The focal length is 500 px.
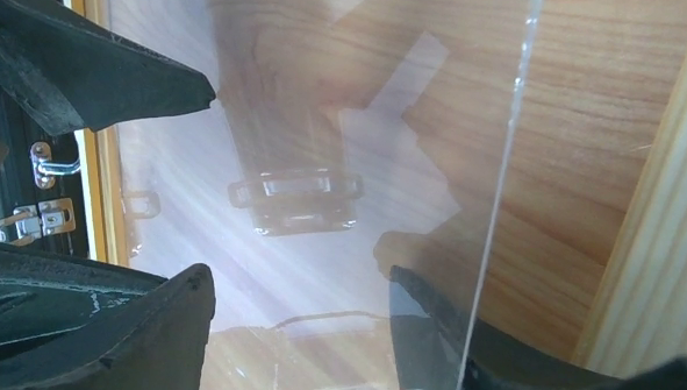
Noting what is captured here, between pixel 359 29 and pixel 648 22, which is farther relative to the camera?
pixel 359 29

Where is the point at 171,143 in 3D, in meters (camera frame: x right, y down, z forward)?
(-0.091, -0.027, 0.259)

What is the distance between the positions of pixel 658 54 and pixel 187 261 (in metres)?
0.234

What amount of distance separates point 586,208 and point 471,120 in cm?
3.4

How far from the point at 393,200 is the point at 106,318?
0.085 m

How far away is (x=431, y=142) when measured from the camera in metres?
0.135

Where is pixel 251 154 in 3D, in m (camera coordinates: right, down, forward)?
(-0.038, -0.016, 0.203)

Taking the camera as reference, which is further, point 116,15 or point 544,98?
point 116,15

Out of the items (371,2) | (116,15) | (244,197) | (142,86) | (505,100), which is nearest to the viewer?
(505,100)

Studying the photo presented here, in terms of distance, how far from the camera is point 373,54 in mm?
145

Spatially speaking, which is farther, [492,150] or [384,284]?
[384,284]

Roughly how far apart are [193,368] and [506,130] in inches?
3.78

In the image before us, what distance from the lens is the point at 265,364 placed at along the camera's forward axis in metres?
0.225

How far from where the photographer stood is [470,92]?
0.408ft

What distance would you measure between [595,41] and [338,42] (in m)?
0.076

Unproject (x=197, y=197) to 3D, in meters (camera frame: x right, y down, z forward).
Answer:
(-0.073, 0.001, 0.247)

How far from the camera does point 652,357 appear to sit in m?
0.103

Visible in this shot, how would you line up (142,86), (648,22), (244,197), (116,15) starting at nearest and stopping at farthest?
(648,22), (142,86), (244,197), (116,15)

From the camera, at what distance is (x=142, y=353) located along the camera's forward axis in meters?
0.089

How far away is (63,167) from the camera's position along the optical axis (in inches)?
14.56

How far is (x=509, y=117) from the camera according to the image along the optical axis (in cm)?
11.8

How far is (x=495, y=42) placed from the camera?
0.385ft

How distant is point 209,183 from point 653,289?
0.185 m
